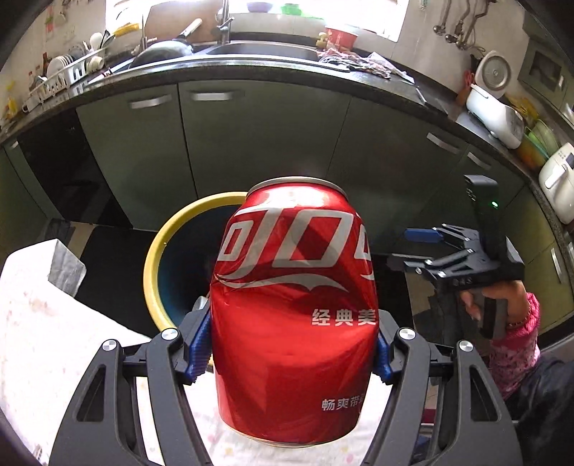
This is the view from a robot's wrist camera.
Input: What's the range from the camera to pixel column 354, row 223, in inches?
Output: 3.2 inches
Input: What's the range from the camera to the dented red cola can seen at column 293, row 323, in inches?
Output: 3.0 inches
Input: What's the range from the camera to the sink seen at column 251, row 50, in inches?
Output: 22.8 inches
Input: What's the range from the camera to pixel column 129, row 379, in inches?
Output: 2.1 inches
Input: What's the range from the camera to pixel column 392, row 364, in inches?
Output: 2.4 inches
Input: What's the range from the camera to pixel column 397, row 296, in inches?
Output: 38.4 inches
